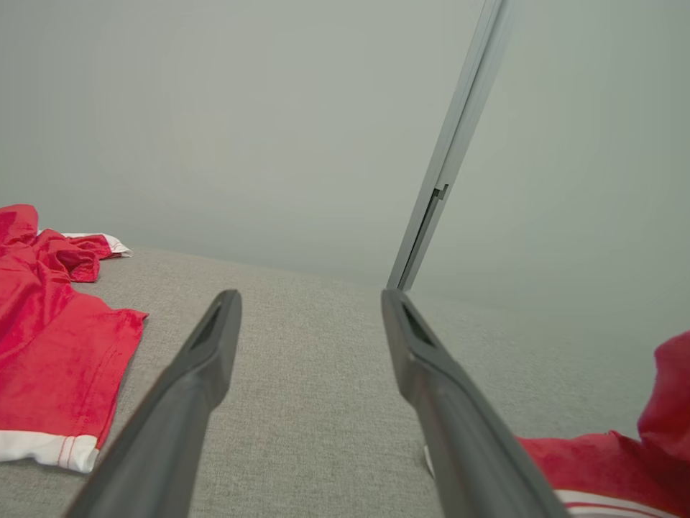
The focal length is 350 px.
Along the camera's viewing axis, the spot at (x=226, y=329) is 86 millimeters out.
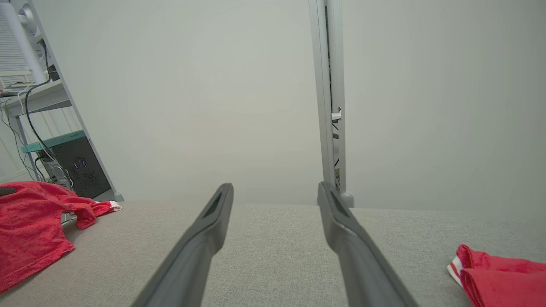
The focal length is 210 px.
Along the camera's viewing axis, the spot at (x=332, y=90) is 562 millimeters out.
